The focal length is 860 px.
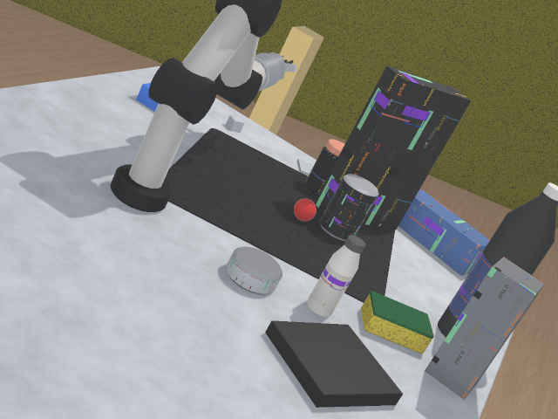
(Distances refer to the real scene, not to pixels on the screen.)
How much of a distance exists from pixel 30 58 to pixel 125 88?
2358mm

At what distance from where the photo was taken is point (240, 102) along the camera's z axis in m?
1.582

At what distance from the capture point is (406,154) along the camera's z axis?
66.76 inches

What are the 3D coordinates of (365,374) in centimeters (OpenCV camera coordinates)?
(12.2, 23.1, 121.0)

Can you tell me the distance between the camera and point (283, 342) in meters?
1.195

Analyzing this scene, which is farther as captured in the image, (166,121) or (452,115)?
(452,115)

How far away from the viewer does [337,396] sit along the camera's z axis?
1136mm

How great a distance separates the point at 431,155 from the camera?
1.727 meters

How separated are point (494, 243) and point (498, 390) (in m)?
1.950

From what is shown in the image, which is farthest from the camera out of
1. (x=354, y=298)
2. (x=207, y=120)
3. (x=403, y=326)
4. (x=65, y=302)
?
(x=207, y=120)

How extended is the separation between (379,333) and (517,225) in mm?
283

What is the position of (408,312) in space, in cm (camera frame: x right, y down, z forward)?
(21.1, 16.7, 140.7)

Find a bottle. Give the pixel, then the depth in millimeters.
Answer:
(336, 277), 1321 millimeters

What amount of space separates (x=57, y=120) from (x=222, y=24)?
38.5 cm

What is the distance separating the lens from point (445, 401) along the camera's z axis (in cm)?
128.9

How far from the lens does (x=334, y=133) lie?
5.057 m

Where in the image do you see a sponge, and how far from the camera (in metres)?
(397, 322), 1.360 metres

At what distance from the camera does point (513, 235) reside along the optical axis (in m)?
1.394

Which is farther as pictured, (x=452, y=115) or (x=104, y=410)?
(x=452, y=115)
